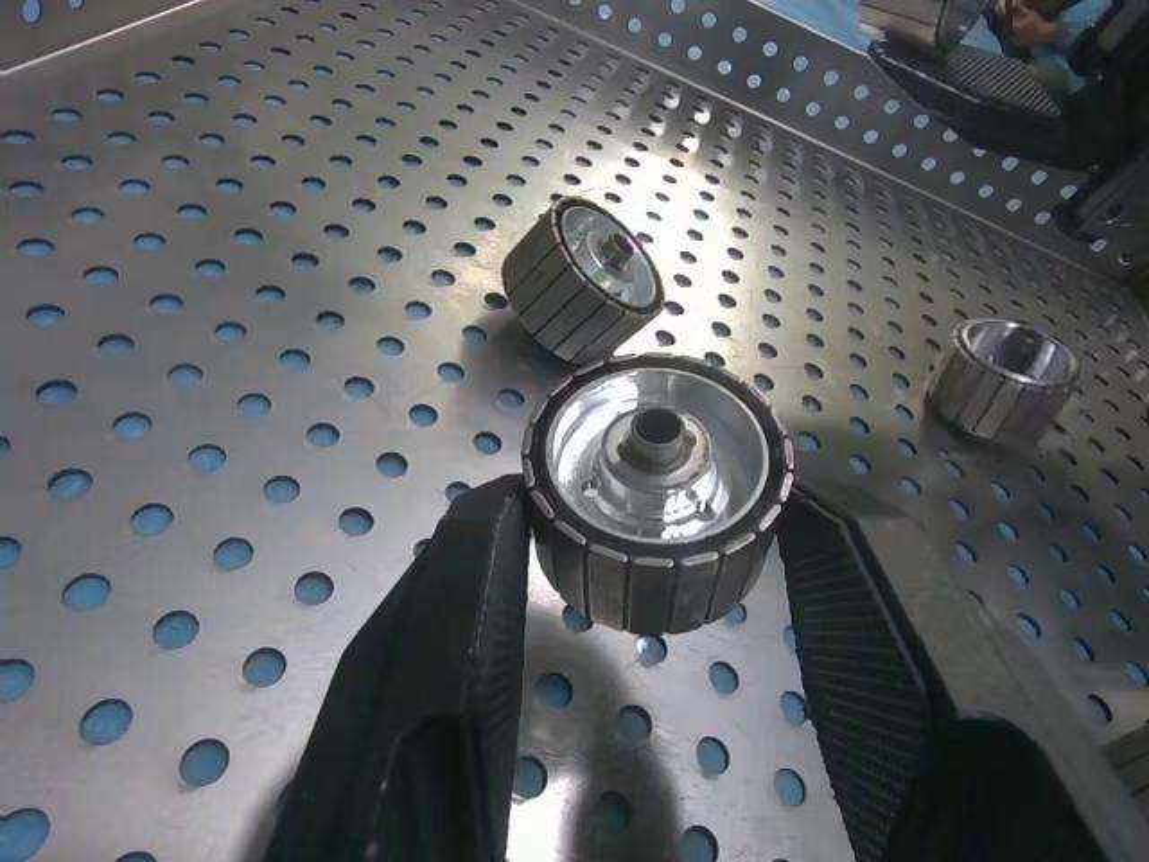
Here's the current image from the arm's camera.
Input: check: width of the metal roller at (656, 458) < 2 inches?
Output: Yes
